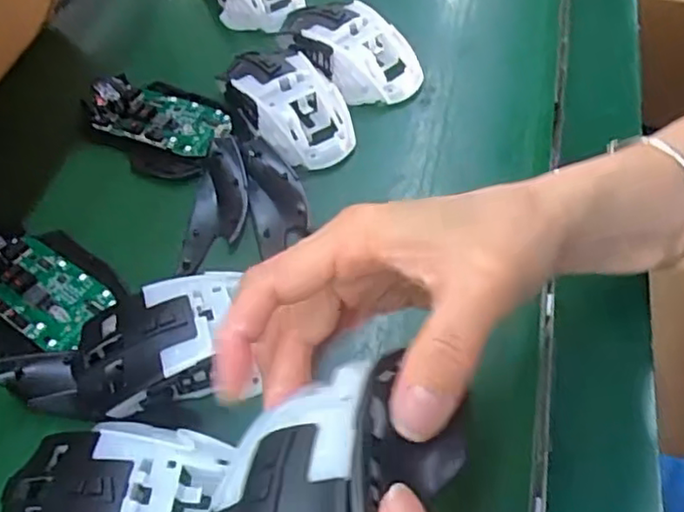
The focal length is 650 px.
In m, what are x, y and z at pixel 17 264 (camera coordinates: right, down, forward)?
(-0.181, 0.005, 0.360)

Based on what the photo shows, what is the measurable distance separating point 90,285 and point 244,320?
0.170 m

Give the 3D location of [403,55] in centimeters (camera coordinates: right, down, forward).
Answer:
(4.2, -13.8, 44.7)

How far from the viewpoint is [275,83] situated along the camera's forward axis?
1.327ft

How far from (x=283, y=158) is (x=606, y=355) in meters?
0.215

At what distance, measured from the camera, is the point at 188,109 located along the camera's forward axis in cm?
43.5

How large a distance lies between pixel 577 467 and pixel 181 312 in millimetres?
197

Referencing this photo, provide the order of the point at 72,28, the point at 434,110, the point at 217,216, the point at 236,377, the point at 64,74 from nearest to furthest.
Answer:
the point at 236,377, the point at 217,216, the point at 434,110, the point at 64,74, the point at 72,28

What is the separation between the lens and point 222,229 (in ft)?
1.249

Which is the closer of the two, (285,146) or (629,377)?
(629,377)

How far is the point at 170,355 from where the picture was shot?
0.295 meters

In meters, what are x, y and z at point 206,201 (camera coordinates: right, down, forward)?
(-0.082, -0.033, 0.390)

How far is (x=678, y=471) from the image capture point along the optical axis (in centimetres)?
43.3

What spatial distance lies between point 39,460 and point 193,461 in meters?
0.072

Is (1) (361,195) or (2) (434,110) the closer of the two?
(1) (361,195)

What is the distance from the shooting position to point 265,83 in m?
0.408

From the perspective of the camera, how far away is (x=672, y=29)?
2.327ft

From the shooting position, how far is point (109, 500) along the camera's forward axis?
0.257 metres

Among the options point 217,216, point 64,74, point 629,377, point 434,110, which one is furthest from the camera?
point 64,74

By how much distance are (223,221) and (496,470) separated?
0.665 feet

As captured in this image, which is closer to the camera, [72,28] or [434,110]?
[434,110]

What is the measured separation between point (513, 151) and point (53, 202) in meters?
0.289

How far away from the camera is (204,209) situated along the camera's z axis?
1.272ft
